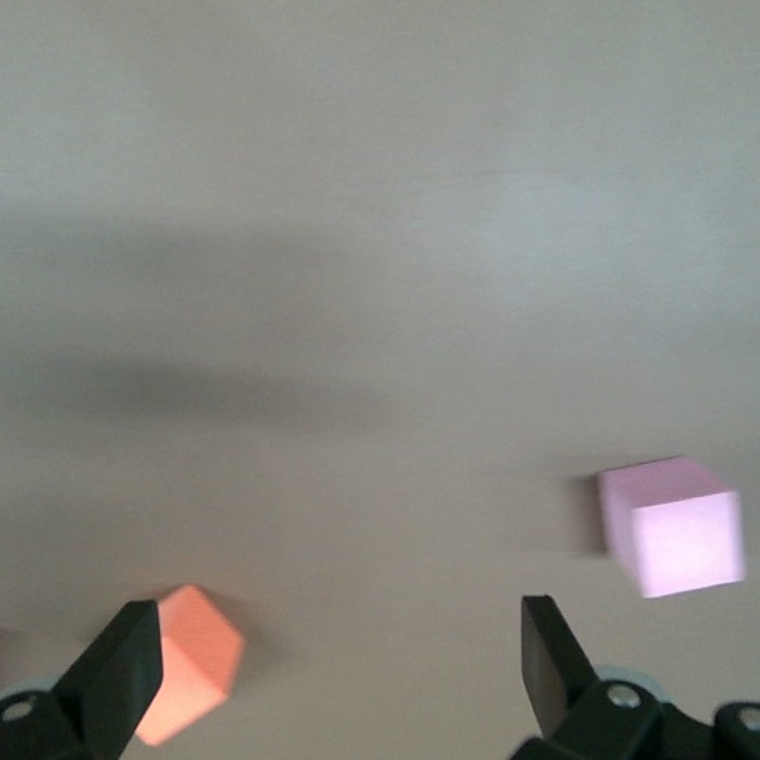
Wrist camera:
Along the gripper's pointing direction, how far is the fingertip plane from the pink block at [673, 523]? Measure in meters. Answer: 0.201
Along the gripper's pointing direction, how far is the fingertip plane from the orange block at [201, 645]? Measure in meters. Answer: 0.235
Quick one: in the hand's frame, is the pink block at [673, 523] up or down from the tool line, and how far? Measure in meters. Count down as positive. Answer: 0.050
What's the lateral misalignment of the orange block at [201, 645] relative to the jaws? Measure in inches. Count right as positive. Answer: -4.4
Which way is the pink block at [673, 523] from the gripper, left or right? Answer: right
